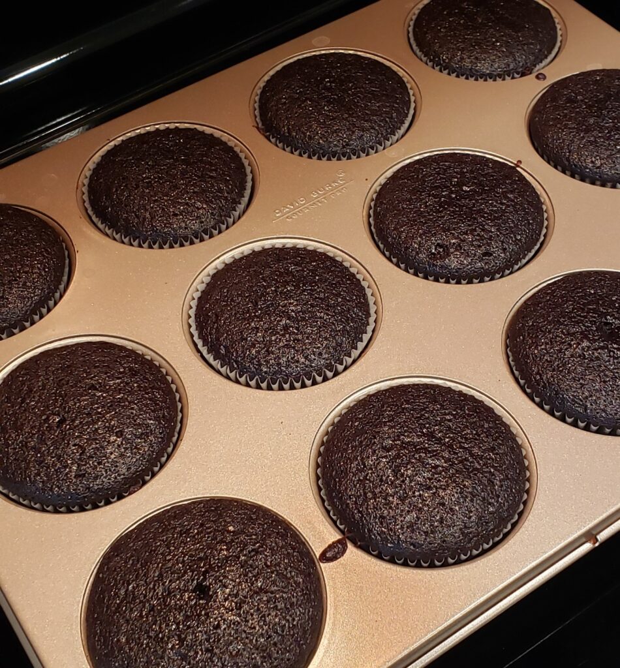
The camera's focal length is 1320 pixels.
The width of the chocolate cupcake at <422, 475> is 6.6 cm.
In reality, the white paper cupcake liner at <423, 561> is 6.6 cm wide.
